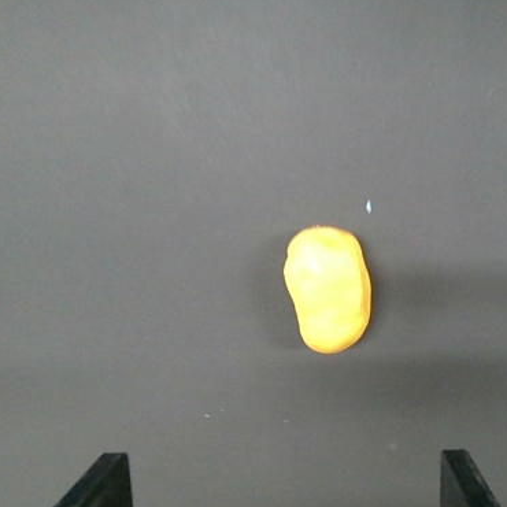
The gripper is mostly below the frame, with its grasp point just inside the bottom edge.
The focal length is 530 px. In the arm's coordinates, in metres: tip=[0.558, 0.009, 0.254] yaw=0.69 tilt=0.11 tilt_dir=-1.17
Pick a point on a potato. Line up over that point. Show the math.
Potato: at (328, 291)
Going straight down, the gripper lands at: (316, 311)
Error right in the image ≈ 0.009 m
Error up in the image ≈ 0.015 m
Image right, in the arm's axes = (cos(yaw), sin(yaw)) = (cos(0.69), sin(0.69)) = (0.771, 0.637)
Image up, in the arm's axes = (-sin(yaw), cos(yaw)) = (-0.637, 0.771)
Move = error right · image right + error up · image up = 0.009 · (0.771, 0.637) + 0.015 · (-0.637, 0.771) = (-0.003, 0.017) m
Goal = tip + move = (0.558, 0.009) + (-0.003, 0.017) = (0.555, 0.026) m
Distance to move = √((-0.003)² + 0.017²) = 0.017 m
Lined up before moving (within 0.02 m)? 0.017 < 0.02, so yes
